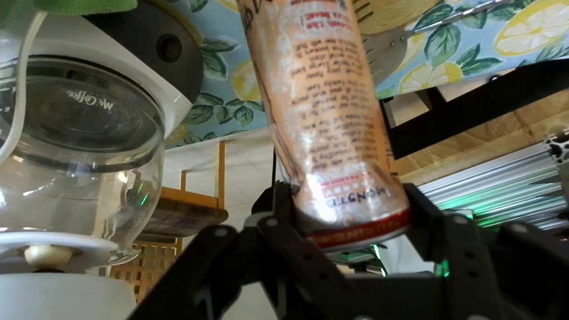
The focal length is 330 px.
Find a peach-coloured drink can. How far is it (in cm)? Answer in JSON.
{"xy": [329, 111], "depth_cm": 14.0}
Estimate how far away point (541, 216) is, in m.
0.59
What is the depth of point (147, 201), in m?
0.29
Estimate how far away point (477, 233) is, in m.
0.12
